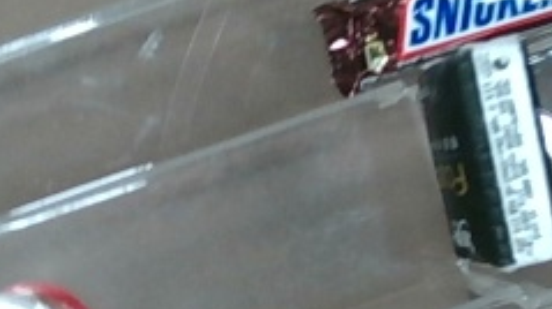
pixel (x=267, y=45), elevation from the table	0 millimeters
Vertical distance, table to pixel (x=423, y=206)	20 millimeters
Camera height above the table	430 millimeters
